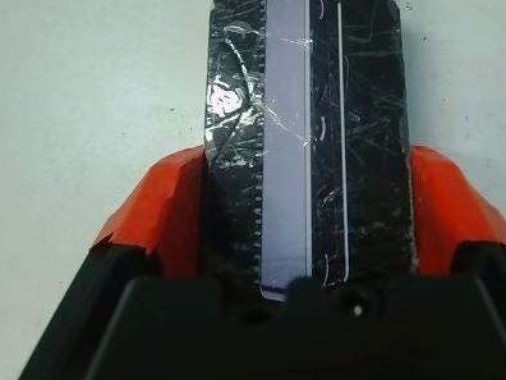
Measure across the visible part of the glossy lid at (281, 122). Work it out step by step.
Real span ≈ 6.2 cm
Opposite edges: (205, 127), (407, 115)
Apparent span = √((407 − 205)² + (127 − 115)²) = 202 px
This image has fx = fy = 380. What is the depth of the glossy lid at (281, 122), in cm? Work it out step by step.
Depth = focal length × real span / apparent span = 380 × 6.2 / 202 = 11.7 cm
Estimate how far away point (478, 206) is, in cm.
9.1
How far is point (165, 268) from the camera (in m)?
0.09
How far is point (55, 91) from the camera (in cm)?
17.4
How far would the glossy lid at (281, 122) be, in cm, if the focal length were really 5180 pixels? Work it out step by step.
Depth = focal length × real span / apparent span = 5180 × 6.2 / 202 = 159.0 cm
